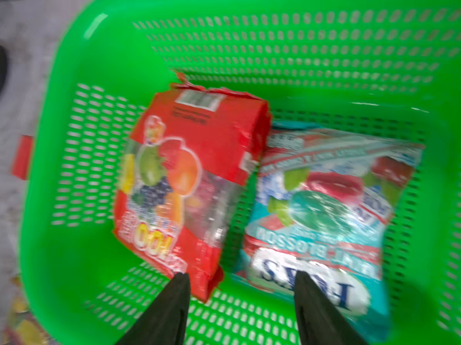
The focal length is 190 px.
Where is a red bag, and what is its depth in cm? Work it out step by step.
Location: (197, 144)
Edges: (156, 268), (213, 89)
Size in the image = √((213 − 156)² + (268 − 89)²) = 188 px
Actual size ≈ 16.2 cm
Depth = focal length × actual size / size in the image = 190 × 16.2 / 188 = 16.4 cm
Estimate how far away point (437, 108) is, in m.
0.16
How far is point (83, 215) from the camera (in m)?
0.20
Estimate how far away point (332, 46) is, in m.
0.14
